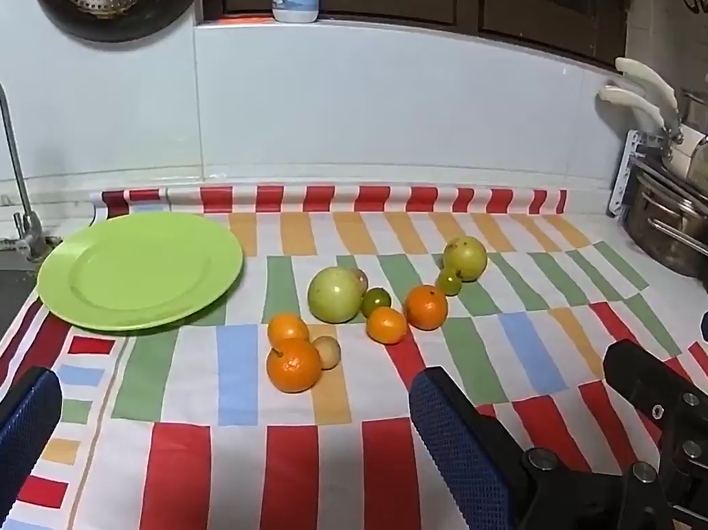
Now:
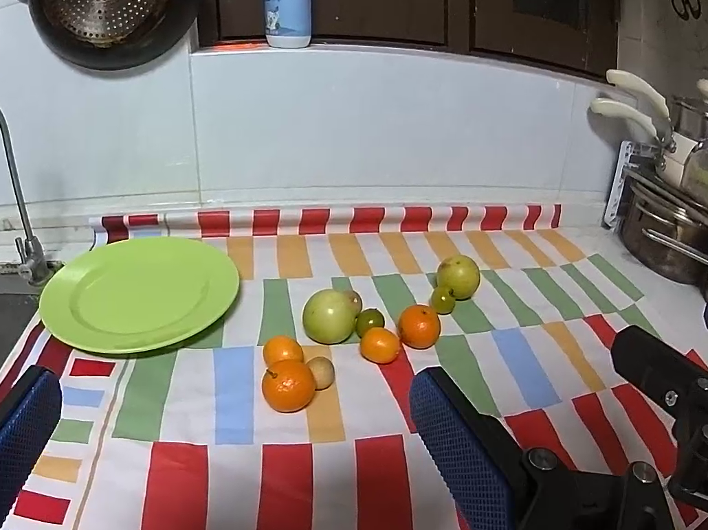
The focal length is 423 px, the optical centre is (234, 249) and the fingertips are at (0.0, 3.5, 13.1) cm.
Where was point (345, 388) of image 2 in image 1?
[351, 369]
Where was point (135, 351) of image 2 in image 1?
[135, 328]
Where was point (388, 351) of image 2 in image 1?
[395, 331]
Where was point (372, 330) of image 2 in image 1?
[378, 310]
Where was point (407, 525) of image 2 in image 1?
[415, 512]
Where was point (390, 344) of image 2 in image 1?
[397, 325]
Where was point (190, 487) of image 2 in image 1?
[193, 470]
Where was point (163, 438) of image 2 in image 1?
[165, 418]
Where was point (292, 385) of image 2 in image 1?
[298, 365]
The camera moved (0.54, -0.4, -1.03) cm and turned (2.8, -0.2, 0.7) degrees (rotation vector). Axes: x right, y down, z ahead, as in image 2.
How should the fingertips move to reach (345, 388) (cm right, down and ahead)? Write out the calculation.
Same point in image 1: (351, 369)
Lens distortion: small
Corrected for the turn = (351, 369) rotated by (-2.8, 0.2, -0.7) degrees = (356, 390)
Disparity in x = 356 - 345 = 11 px
Pixels from centre = 356 - 234 = 122 px
Depth = (focal length * move right - pixels from centre * move ahead) / disparity = (423 * 0.54 - 122 * (-1.03)) / 11 = (228.42 - (-125.66)) / 11 = 354.08 / 11 = 32.2 cm
Right of the camera: about 9.0 cm
Down from the camera: about 11.3 cm
Offset = (right, down, depth) - fingertips = (9.0, 11.3, 32.2) - (0.0, 3.5, 13.1) = (9.0, 7.8, 19.1) cm
Is that point where the fingertips would close? no
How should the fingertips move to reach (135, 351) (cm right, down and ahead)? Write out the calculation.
Same point in image 1: (135, 328)
Lens distortion: small
Corrected for the turn = (135, 328) rotated by (-2.8, 0.2, -0.7) degrees = (137, 351)
Disparity in x = 137 - 135 = 2 px, too small to triangulate
Depth: about 35.7 cm
Right of the camera: about -8.7 cm
Down from the camera: about 9.0 cm
Offset = (right, down, depth) - fingertips = (-8.7, 9.0, 35.7) - (0.0, 3.5, 13.1) = (-8.7, 5.5, 22.6) cm
Is that point where the fingertips would close? no
